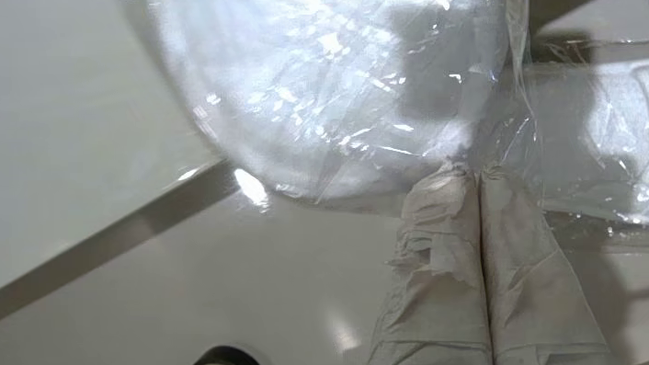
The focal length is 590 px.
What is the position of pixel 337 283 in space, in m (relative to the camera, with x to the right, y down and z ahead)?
(0.012, 0.076, 0.450)

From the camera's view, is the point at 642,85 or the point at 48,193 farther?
the point at 642,85

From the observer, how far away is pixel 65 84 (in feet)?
0.678

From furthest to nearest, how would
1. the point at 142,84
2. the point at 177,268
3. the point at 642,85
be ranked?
1. the point at 177,268
2. the point at 642,85
3. the point at 142,84

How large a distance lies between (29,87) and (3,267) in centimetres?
7.3

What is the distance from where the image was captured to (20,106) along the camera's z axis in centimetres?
21.5

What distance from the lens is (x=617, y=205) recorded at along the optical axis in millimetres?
331

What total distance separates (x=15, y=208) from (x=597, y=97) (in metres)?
0.280

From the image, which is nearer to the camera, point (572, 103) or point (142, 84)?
point (142, 84)

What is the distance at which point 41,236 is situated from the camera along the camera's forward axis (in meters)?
0.231

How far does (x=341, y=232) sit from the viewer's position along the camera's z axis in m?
0.436

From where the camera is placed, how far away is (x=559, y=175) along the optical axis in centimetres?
33.7

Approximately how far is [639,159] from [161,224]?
353mm

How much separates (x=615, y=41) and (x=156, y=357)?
0.440 m

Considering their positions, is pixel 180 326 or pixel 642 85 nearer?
pixel 642 85

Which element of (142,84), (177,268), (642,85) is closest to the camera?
(142,84)

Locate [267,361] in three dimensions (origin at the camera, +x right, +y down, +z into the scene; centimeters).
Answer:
(-4.5, 14.7, 49.4)

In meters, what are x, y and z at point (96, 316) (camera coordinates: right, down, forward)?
(-0.193, 0.117, 0.545)

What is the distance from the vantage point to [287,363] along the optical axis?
488 mm

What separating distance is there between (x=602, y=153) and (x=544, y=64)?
2.38 inches

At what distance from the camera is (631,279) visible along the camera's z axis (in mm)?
367

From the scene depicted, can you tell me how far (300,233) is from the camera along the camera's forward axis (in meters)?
0.449

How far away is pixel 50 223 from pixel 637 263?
331mm
